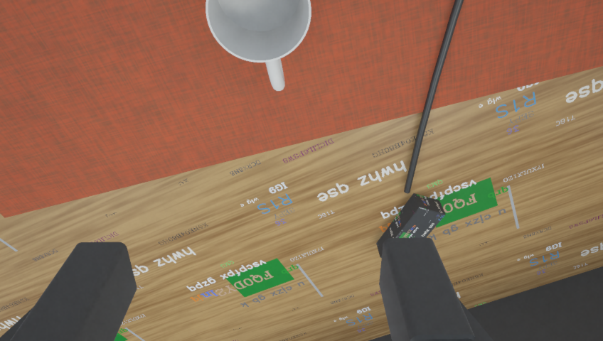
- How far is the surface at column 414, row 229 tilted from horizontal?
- approx. 0°
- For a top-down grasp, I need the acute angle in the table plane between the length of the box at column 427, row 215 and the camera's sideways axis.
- approx. 67°
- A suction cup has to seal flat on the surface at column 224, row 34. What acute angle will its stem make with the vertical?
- approx. 89°
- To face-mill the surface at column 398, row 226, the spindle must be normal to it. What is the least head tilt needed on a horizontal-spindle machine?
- approx. 1°
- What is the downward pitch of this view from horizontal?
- approx. 51°
